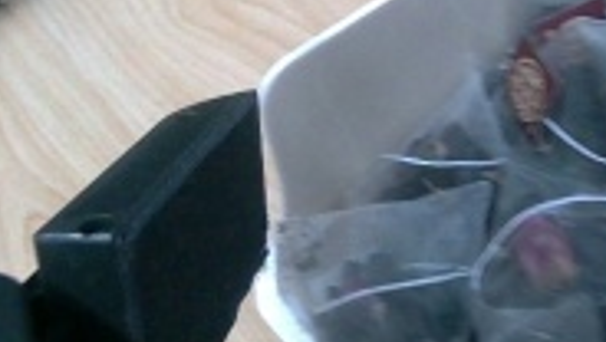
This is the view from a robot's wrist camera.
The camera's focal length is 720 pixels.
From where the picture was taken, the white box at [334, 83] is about 16.1cm away.
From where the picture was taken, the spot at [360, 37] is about 15.8cm away.
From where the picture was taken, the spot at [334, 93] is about 16.3cm away.
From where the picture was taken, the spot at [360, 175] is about 18.3cm away.
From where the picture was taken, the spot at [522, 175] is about 16.4cm away.
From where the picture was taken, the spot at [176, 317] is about 7.8cm away.
